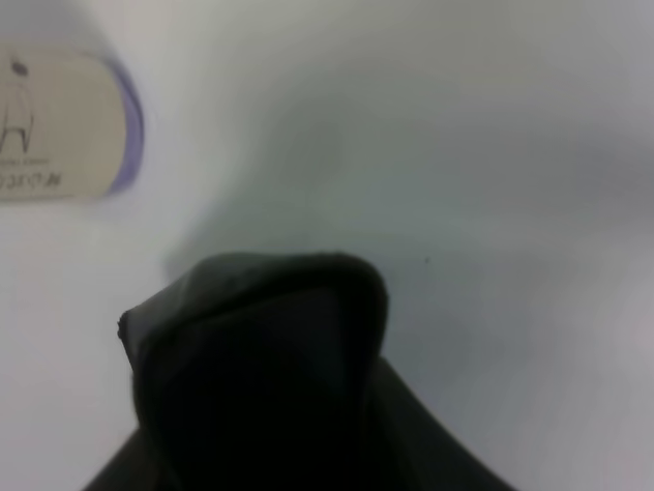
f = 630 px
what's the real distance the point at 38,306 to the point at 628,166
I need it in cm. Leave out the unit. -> 27.6
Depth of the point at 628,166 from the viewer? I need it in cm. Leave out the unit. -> 17.0
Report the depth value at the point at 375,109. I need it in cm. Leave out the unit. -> 20.9
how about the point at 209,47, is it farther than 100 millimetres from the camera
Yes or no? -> yes
